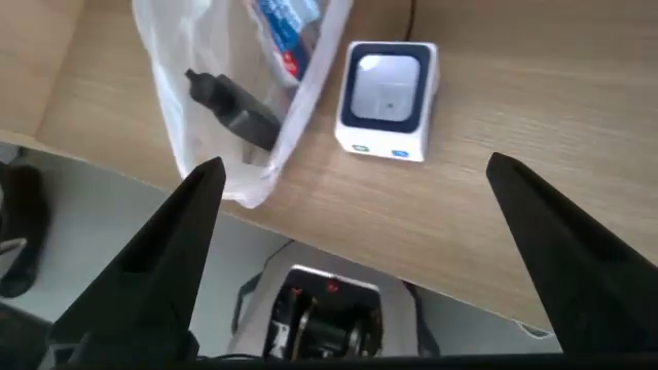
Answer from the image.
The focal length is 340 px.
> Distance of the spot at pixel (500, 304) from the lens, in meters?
0.326 meters.
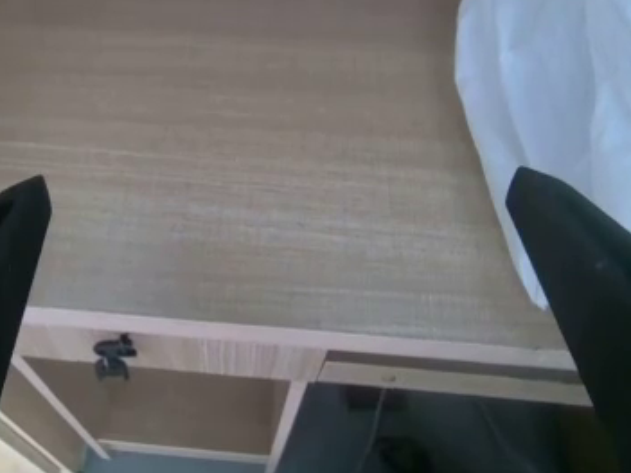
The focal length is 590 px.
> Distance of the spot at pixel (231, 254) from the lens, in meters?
0.375 meters.
